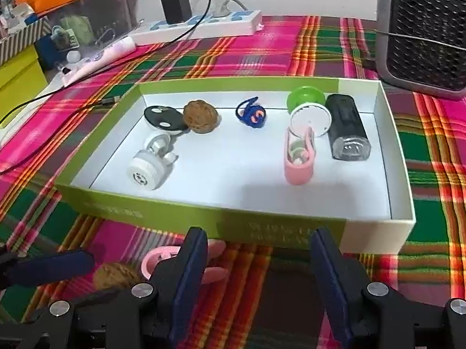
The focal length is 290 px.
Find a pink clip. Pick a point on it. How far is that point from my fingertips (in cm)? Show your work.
Where the fingertips would meet: at (259, 241), depth: about 12.9 cm
Pink clip: at (298, 153), depth: about 20.1 cm
Ahead = object depth - fingertip depth = 20.1 - 12.9 = 7.2 cm
Right of the fingertips: about 2.9 cm
Down from the fingertips: about -4.2 cm
Distance = sqrt(ahead^2 + right^2 + down^2) = sqrt(7.2^2 + 2.9^2 + (-4.2)^2) = 8.8 cm
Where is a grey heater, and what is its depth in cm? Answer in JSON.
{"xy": [430, 44], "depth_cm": 22.4}
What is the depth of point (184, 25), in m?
0.454
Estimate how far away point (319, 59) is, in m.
0.343
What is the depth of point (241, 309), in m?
0.142
